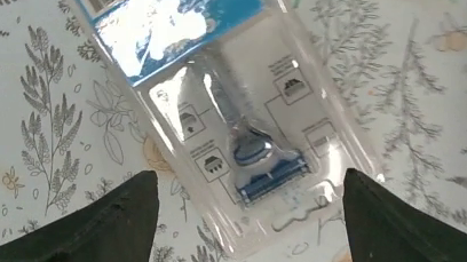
How much reach is still needed along the approach axis to get level with the floral cloth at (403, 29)?
A. 11.3 cm
B. 3.3 cm
C. 4.9 cm
D. 7.5 cm
A
Are the gripper and the floral cloth aligned to within 4 cm?
A. Yes
B. No
B
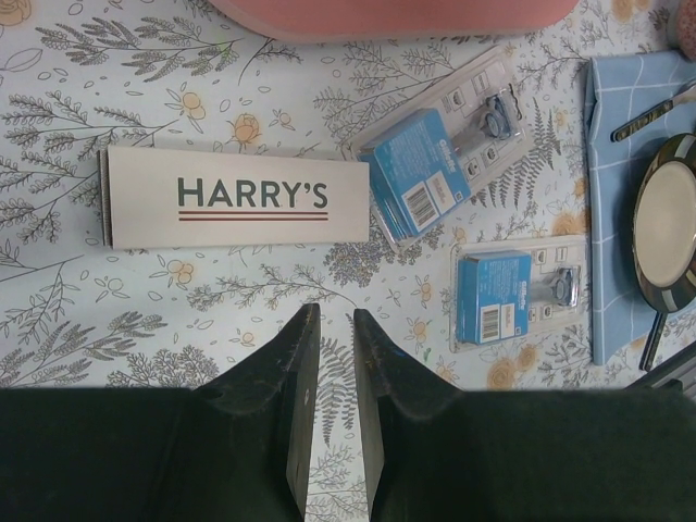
How much reach is still needed along the approach axis to get level with the floral cloth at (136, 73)?
A. 4.4 cm
B. 6.9 cm
C. 10.9 cm
D. 17.0 cm
D
Are the gripper and the white razor box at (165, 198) aligned to within 4 cm?
A. Yes
B. No
B
